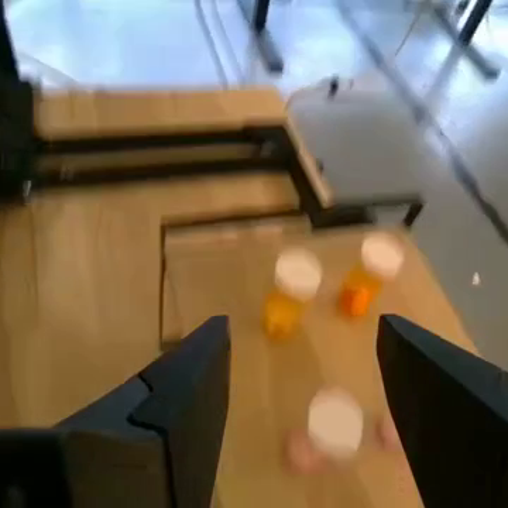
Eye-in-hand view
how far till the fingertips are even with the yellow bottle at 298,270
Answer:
142 mm ahead.
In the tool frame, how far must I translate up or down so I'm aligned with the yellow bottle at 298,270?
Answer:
Shift 43 mm down.
